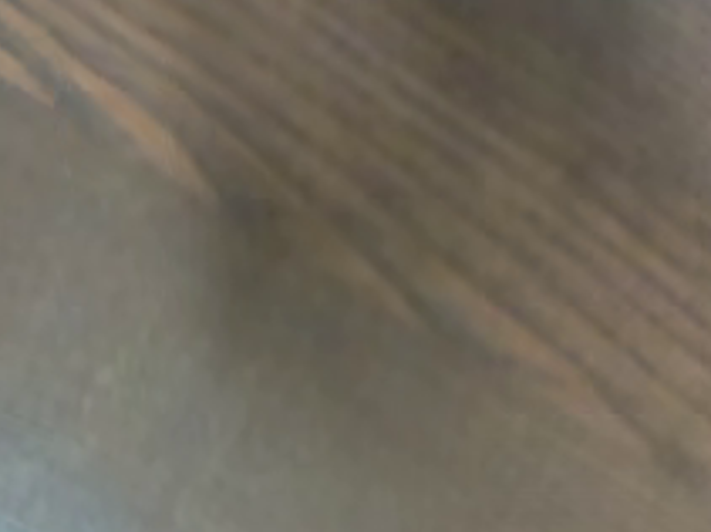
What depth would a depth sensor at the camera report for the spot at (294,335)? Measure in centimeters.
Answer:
34.0 centimetres
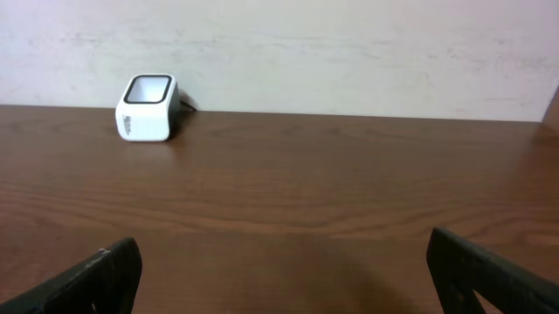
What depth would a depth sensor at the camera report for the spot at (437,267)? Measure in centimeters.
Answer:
9.0 centimetres
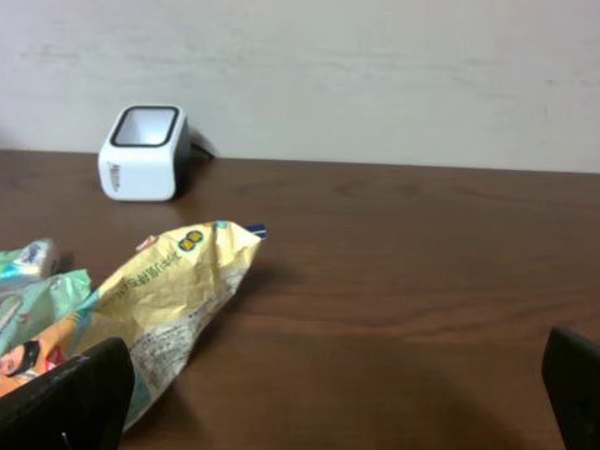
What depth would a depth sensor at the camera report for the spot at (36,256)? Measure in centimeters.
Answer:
36.1 centimetres
